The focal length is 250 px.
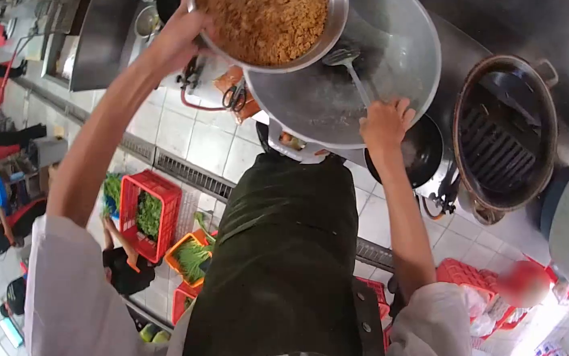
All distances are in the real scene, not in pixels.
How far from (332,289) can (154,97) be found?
1.730 m

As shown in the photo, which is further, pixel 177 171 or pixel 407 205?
pixel 177 171

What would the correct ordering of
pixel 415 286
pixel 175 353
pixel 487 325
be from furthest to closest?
pixel 487 325 → pixel 415 286 → pixel 175 353

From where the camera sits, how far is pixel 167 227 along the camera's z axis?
170.4 cm

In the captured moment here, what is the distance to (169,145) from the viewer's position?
1.664 m

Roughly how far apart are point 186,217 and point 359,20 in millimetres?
1767

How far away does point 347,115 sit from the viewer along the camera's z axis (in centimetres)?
57.5

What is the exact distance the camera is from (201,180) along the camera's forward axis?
171.9 cm

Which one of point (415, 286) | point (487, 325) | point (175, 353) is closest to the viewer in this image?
point (175, 353)

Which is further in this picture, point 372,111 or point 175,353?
point 372,111

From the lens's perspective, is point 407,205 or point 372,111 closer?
point 407,205

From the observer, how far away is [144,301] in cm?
218.0

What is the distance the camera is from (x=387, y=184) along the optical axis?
1.295 ft

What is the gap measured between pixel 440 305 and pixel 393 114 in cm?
33.0

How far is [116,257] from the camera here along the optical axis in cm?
149.2

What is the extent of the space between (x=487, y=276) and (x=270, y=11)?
6.570 ft

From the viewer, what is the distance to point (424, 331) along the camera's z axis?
0.800ft

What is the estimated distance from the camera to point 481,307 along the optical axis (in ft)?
3.547

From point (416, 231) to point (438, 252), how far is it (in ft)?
5.038

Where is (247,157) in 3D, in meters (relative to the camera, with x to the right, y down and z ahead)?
(-0.228, -0.128, 1.540)

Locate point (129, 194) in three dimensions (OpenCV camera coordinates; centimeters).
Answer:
(-120.8, 11.8, 166.2)

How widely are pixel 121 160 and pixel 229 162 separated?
107.4cm

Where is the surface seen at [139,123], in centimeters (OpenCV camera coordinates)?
(-109.1, -41.1, 160.3)
